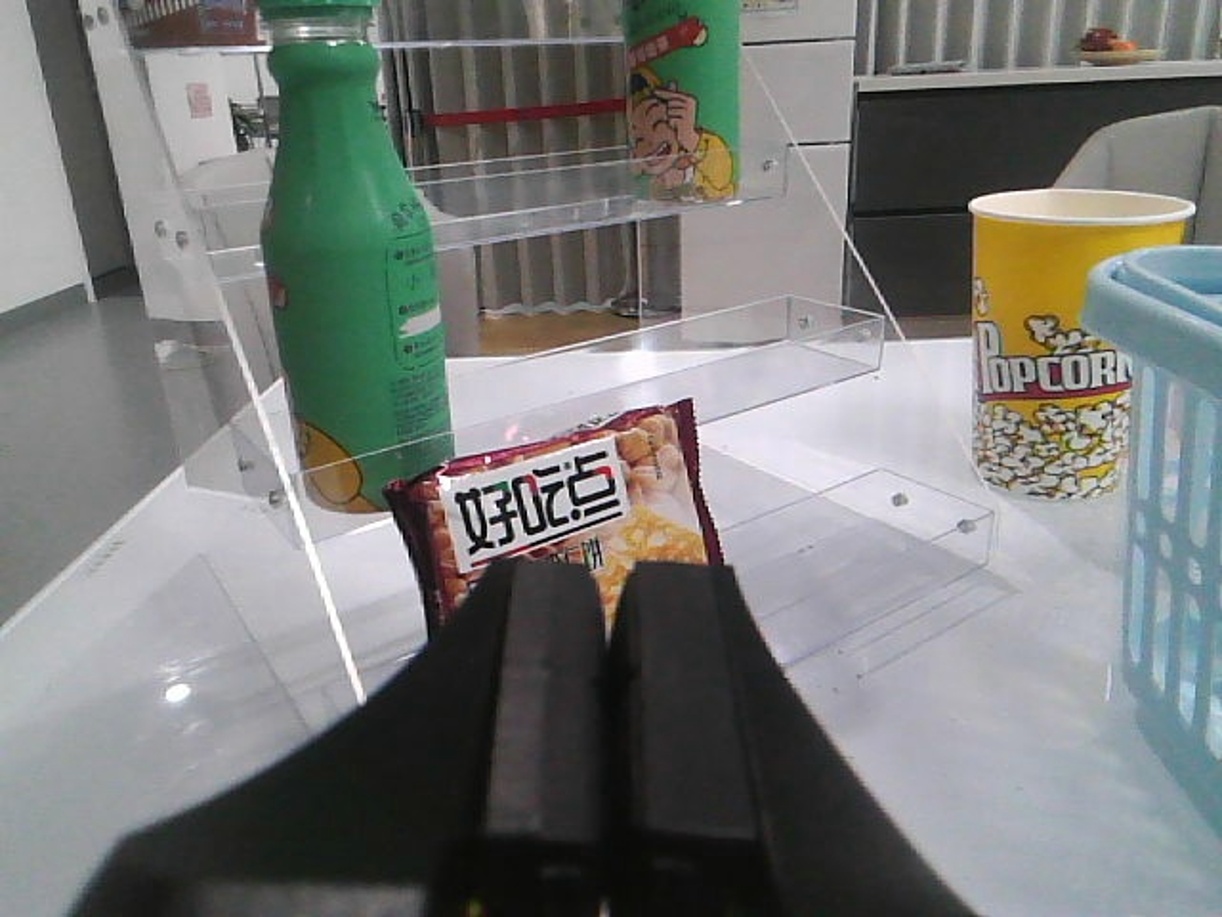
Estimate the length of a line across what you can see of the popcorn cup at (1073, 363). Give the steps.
Actual span ≈ 19.5 cm
Edge pixels: (1067, 499), (1082, 190)
Apparent span = sqrt((1082 - 1067)^2 + (499 - 190)^2) = 309 px
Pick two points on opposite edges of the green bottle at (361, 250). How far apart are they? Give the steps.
Actual span ≈ 6.6 cm
Edge pixels: (261, 261), (434, 243)
Apparent span = sqrt((434 - 261)^2 + (261 - 243)^2) = 174 px
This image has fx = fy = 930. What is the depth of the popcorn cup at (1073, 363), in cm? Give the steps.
Distance from the camera = focal length * actual span / apparent span = 930 * 19.5 / 309 = 58.7 cm
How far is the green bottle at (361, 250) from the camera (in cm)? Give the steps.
Distance from the camera = focal length * actual span / apparent span = 930 * 6.6 / 174 = 35.3 cm
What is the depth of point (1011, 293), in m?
0.552
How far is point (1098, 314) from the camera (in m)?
0.337
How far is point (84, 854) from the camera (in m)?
0.351
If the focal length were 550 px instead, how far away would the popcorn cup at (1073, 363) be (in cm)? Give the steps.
Distance from the camera = focal length * actual span / apparent span = 550 * 19.5 / 309 = 34.7 cm
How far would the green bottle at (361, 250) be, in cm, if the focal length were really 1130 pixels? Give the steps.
Distance from the camera = focal length * actual span / apparent span = 1130 * 6.6 / 174 = 42.9 cm
